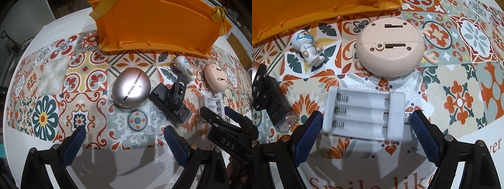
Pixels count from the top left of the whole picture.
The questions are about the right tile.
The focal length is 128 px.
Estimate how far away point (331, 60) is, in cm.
15.2
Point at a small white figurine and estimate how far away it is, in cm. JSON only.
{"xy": [307, 48], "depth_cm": 12.9}
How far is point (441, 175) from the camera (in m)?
0.041
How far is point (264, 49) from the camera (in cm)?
17.0
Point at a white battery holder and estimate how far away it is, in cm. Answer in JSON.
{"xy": [365, 114], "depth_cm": 12.0}
